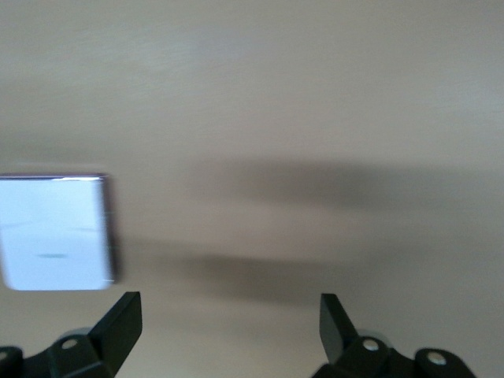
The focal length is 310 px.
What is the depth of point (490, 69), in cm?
19.8
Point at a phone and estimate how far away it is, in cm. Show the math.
Position in the image: (57, 235)
Edge pixels: (58, 175), (58, 290)
Size in pixels = 290 - 175 = 115 px
Real size ≈ 8.4 cm
Depth = focal length · real size / size in pixels = 310 · 8.4 / 115 = 22.6 cm
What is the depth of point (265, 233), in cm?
22.7
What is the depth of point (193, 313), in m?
0.243
